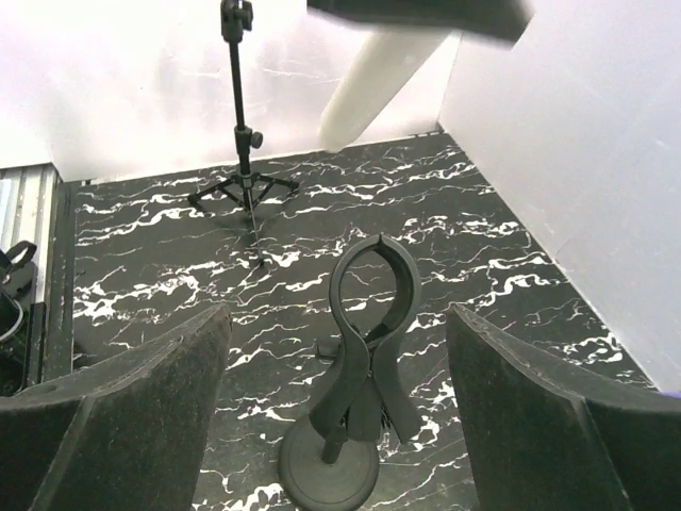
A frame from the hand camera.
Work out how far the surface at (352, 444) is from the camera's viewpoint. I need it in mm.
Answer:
466 mm.
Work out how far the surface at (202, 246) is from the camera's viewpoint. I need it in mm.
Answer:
626 mm.
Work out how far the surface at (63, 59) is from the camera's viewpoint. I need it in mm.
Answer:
587 mm.
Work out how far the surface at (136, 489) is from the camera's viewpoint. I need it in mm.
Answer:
82 mm.
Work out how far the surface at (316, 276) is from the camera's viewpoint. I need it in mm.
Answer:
612 mm.
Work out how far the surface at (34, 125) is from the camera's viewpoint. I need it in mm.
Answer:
641 mm.
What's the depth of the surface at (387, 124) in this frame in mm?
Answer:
873 mm.
